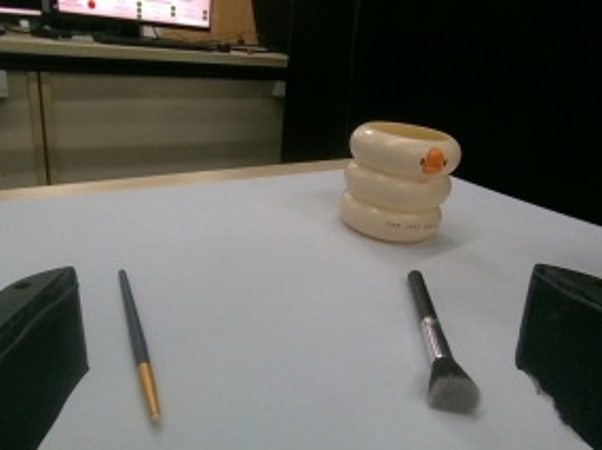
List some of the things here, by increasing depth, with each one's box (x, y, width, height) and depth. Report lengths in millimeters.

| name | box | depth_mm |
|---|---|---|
| black makeup brush | [408, 270, 71, 144] | 233 |
| thin paintbrush | [118, 270, 43, 153] | 256 |
| cream stacked ring container | [340, 123, 120, 120] | 406 |

